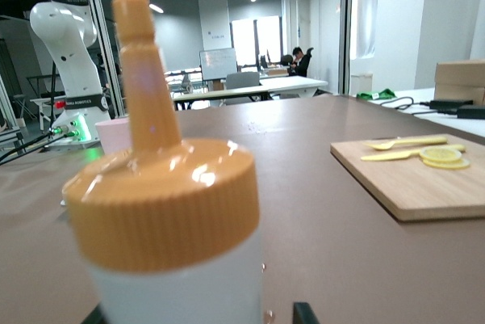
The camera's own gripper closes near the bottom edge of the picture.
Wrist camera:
Q: sideways offset the orange cap vs gripper
A: 4 millimetres to the left.
Q: Quick one: in the hand's frame, is the orange cap up or down from the tool line, and how far?
A. 68 millimetres down
B. 68 millimetres up
A: B
